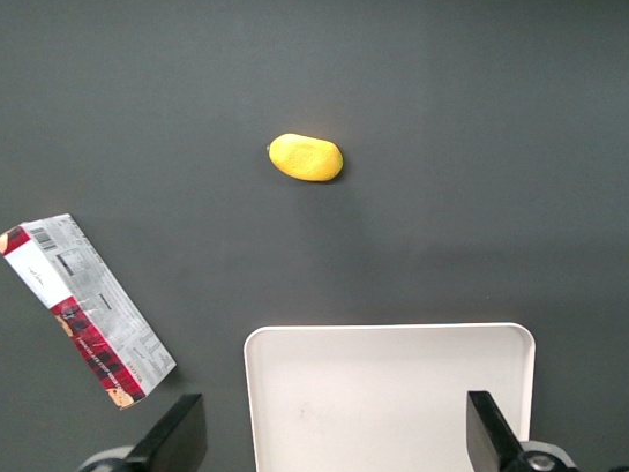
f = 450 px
Which direction and how far sideways to align the fingertips with the tray seen at (386, 371)?
[1] right by 1.6 inches
[2] left by 1.6 inches
[1]
How far must the end effector move forward until its tips are level with the tray seen at (386, 371)?
[1] 5.0 inches
[2] 10.8 inches
[3] 7.3 inches
[4] 15.9 inches
[4]
